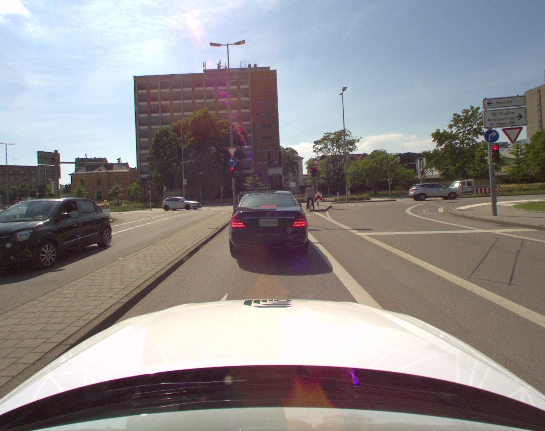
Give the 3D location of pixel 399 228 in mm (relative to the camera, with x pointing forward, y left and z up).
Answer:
(11055, -4667, -444)

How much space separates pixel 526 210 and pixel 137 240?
1722 centimetres

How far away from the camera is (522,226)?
427 inches

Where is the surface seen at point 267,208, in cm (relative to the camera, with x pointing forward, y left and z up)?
(621, 13, 16)

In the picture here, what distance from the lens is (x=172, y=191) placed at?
7590cm

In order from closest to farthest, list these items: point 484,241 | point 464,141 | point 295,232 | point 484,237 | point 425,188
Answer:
1. point 295,232
2. point 484,241
3. point 484,237
4. point 425,188
5. point 464,141

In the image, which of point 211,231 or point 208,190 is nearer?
point 211,231

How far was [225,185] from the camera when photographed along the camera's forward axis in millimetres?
59498

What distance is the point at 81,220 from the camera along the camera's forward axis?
7.52 meters

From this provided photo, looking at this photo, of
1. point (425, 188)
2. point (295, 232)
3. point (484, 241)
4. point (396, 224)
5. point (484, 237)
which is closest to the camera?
point (295, 232)

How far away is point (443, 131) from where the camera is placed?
56.9 m

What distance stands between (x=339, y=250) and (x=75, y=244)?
21.6ft

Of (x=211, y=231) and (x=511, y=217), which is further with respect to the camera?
(x=511, y=217)

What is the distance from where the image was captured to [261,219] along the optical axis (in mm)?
6181

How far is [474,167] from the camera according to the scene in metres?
43.8

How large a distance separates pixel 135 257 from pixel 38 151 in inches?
1022

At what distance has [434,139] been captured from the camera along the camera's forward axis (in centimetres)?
5365

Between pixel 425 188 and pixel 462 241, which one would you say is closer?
pixel 462 241

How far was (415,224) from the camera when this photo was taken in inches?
473

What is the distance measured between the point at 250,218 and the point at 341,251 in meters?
2.54

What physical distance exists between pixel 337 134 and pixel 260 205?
69.2 metres

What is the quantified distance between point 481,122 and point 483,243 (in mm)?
7839

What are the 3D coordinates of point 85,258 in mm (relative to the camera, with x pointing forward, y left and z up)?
(7158, 4656, -1029)
